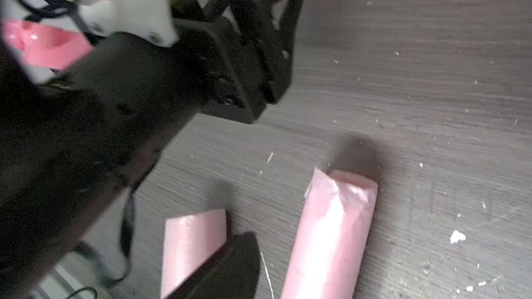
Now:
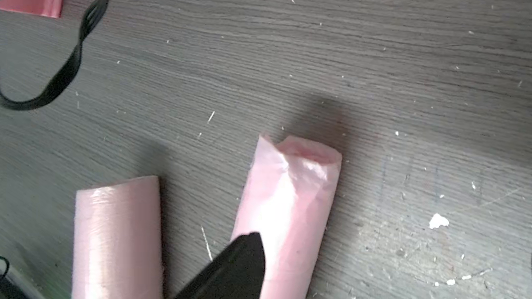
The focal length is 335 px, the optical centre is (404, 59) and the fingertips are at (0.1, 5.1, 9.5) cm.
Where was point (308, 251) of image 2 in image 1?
[353, 261]
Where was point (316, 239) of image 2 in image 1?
[360, 252]
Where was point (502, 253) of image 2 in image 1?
[510, 261]
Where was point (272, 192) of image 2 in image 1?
[326, 210]
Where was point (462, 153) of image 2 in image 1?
[474, 178]
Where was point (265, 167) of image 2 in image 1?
[320, 191]
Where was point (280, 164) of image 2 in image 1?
[332, 188]
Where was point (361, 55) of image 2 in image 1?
[391, 103]
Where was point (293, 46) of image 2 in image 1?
[337, 97]
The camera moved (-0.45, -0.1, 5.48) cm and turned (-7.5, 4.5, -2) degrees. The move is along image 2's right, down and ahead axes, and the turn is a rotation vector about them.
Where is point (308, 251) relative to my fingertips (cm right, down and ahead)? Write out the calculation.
Match in image 1: (353, 261)
Lens distortion: small
With the camera's turn undone = (353, 261) rotated by (7.5, -4.5, 2) degrees = (324, 206)
Disparity in y = 206 - 251 = -45 px
Pixels from centre = 206 - 59 = 147 px
Depth = (focal length * move down - pixels from centre * move ahead) / disparity = (335 * (-0.1) - 147 * 5.48) / (-45) = (-33.5 - 805.56) / (-45) = -839.06 / (-45) = 18.6 cm
Right of the camera ≈ -5.3 cm
Down from the camera ≈ 9.9 cm
Offset = (right, down, depth) - fingertips = (-5.3, 9.9, 18.6) - (0.1, 5.1, 9.5) = (-5.4, 4.8, 9.1) cm
Would the fingertips close on that exact spot? no
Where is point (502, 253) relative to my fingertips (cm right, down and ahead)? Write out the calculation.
Match in image 1: (510, 261)
Lens distortion: small
With the camera's turn undone = (510, 261) rotated by (7.5, -4.5, 2) degrees = (470, 205)
Disparity in y = 205 - 253 = -48 px
Pixels from centre = 205 - 59 = 146 px
Depth = (focal length * move down - pixels from centre * move ahead) / disparity = (335 * (-0.1) - 146 * 5.48) / (-48) = (-33.5 - 800.08) / (-48) = -833.58 / (-48) = 17.4 cm
Right of the camera ≈ 5.1 cm
Down from the camera ≈ 9.4 cm
Offset = (right, down, depth) - fingertips = (5.1, 9.4, 17.4) - (0.1, 5.1, 9.5) = (5.0, 4.3, 7.9) cm
Would the fingertips close on that exact spot? no
